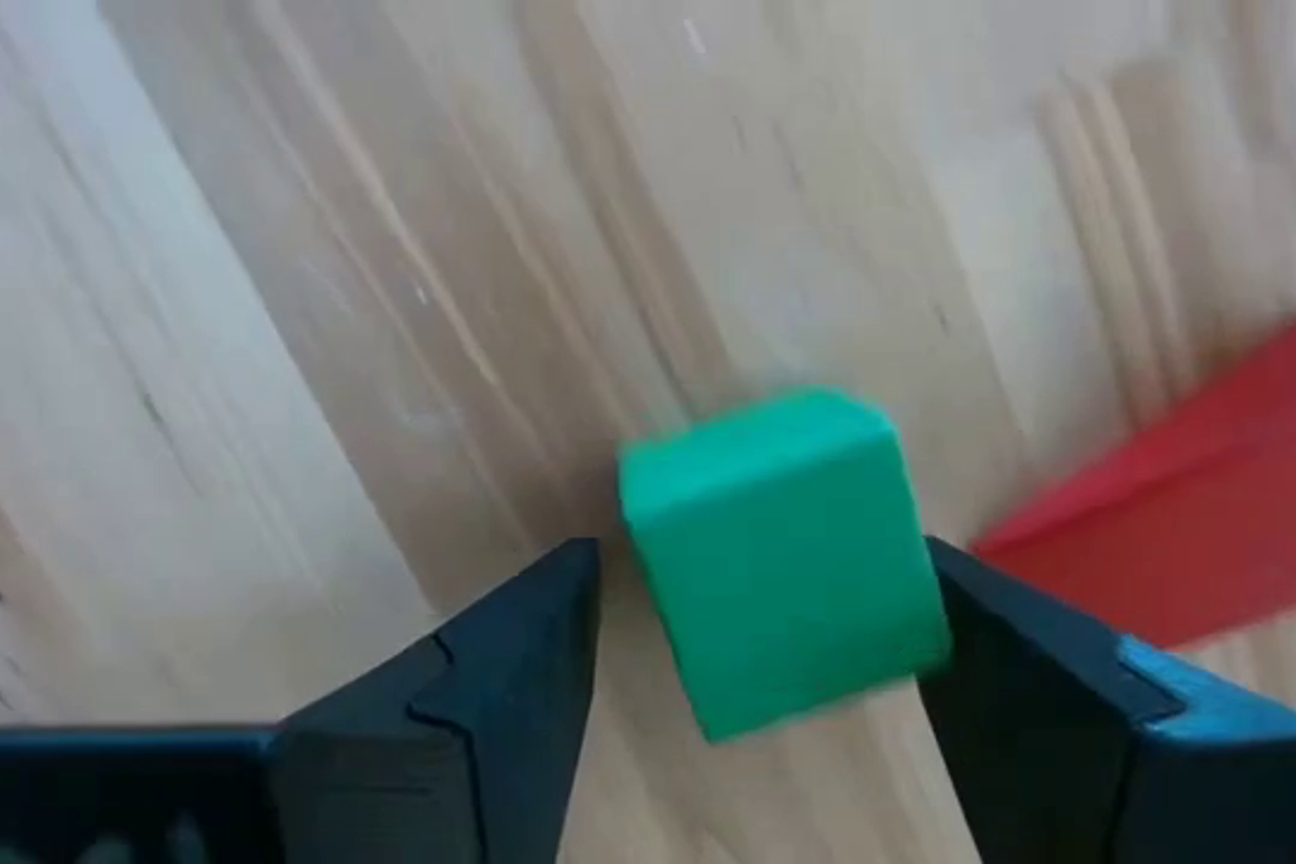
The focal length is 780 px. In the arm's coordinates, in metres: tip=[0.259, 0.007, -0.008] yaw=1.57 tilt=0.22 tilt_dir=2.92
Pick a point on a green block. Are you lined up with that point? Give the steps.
Green block: pixel (771, 507)
Going straight down, the gripper lands at: (763, 567)
Error right in the picture ≈ -0.002 m
Error up in the picture ≈ 0.014 m
Picture right, in the arm's axes = (cos(yaw), sin(yaw)) = (cos(1.57), sin(1.57)) = (0.001, 1.000)
Picture up, in the arm's axes = (-sin(yaw), cos(yaw)) = (-1.000, 0.001)
Move = error right · picture right + error up · picture up = -0.002 · (0.001, 1.000) + 0.014 · (-1.000, 0.001) = (-0.014, -0.002) m
Target = tip + move = (0.259, 0.007) + (-0.014, -0.002) = (0.245, 0.005) m
Length of the move = √((-0.014)² + (-0.002)²) = 0.014 m
Lined up (within 0.02 m)? 0.014 < 0.02, so yes
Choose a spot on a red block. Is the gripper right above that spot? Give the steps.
Red block: pixel (1261, 505)
Going straight down, the gripper lands at: (763, 567)
Error right in the picture ≈ 0.069 m
Error up in the picture ≈ 0.009 m
Picture right, in the arm's axes = (cos(yaw), sin(yaw)) = (cos(1.57), sin(1.57)) = (0.001, 1.000)
Picture up, in the arm's axes = (-sin(yaw), cos(yaw)) = (-1.000, 0.001)
Move = error right · picture right + error up · picture up = 0.069 · (0.001, 1.000) + 0.009 · (-1.000, 0.001) = (-0.009, 0.069) m
Target = tip + move = (0.259, 0.007) + (-0.009, 0.069) = (0.250, 0.076) m
Length of the move = √((-0.009)² + 0.069²) = 0.070 m
Lined up (within 0.02 m)? 0.070 ≥ 0.02, so no
